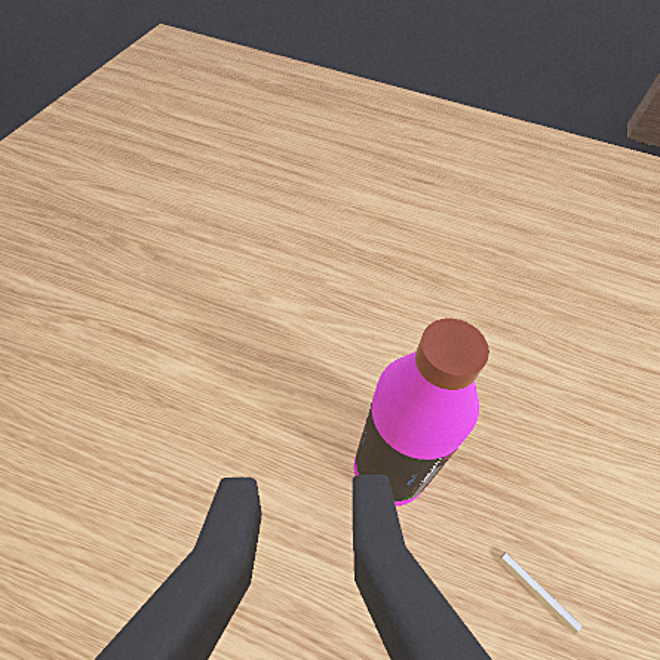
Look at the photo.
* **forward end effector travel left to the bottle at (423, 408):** 8.3 centimetres.
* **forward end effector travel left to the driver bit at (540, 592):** 8.2 centimetres.
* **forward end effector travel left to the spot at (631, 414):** 20.7 centimetres.
